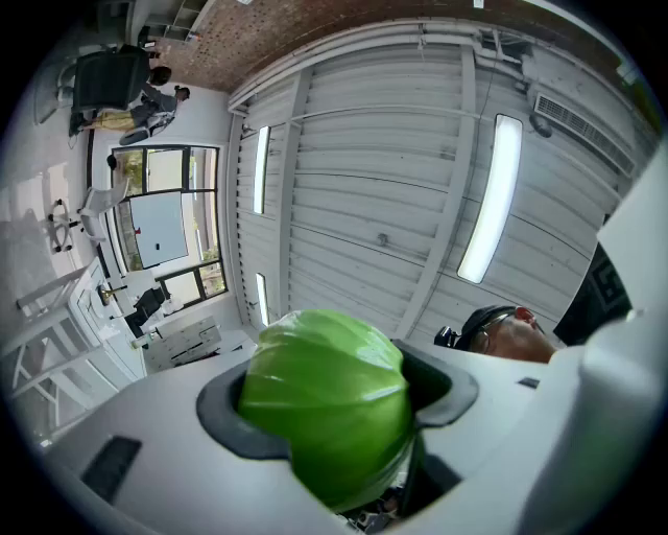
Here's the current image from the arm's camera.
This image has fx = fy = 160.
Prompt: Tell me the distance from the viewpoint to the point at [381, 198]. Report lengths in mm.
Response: ~1477 mm.

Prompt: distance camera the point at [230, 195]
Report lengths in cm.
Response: ~282.5 cm.

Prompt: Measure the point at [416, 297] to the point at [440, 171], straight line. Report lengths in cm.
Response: ~123.5 cm.

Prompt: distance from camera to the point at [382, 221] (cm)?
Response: ~154.8 cm.

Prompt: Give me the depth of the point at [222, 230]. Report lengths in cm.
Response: ~308.0 cm.

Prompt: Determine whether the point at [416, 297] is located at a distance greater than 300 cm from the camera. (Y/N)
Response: N.

